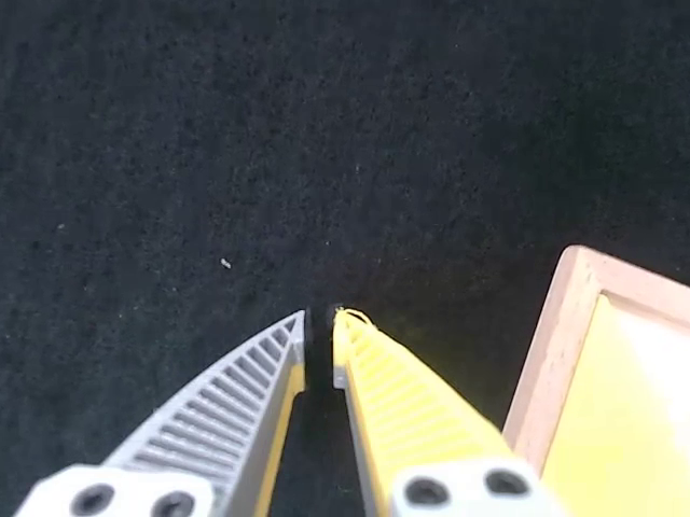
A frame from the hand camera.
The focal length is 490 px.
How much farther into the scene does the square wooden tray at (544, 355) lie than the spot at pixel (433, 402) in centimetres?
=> Roughly 3.8 cm
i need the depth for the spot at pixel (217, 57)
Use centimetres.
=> Roughly 14.0 cm
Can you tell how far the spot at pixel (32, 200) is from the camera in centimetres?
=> Roughly 13.4 cm
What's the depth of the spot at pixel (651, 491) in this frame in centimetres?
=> Roughly 13.5 cm
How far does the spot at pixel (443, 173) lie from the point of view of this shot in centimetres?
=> Roughly 14.4 cm
